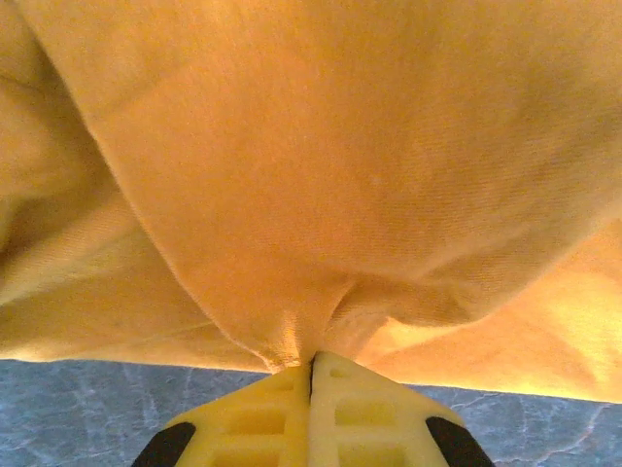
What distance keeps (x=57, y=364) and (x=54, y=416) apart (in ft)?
0.06

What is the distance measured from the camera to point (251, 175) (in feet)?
0.29

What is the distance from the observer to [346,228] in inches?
3.74

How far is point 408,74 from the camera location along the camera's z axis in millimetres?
84

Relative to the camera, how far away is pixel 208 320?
4.16 inches

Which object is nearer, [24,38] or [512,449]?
[24,38]

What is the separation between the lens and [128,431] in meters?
0.12

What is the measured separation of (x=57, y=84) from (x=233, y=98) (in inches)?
1.48

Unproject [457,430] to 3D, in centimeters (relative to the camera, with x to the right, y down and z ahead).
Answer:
(2.4, 3.2, 6.1)

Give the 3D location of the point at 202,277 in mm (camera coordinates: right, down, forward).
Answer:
(-26, 11, 97)

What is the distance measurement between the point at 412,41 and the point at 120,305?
95 mm

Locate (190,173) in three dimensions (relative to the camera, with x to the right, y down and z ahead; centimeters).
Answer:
(-2.6, -1.4, 8.7)

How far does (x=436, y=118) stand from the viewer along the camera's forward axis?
88 mm

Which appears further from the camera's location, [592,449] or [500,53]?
[592,449]

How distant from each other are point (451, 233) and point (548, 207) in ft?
0.09

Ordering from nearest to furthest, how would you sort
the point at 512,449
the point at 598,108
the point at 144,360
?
the point at 598,108
the point at 144,360
the point at 512,449

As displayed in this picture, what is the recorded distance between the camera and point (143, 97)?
80 mm

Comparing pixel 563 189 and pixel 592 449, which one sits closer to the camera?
pixel 563 189

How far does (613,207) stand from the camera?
10.1cm

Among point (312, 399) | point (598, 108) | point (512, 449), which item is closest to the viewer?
point (312, 399)

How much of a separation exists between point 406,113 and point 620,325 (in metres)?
0.10

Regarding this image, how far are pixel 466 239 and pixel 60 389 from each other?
4.88 inches

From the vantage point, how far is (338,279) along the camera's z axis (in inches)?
3.97
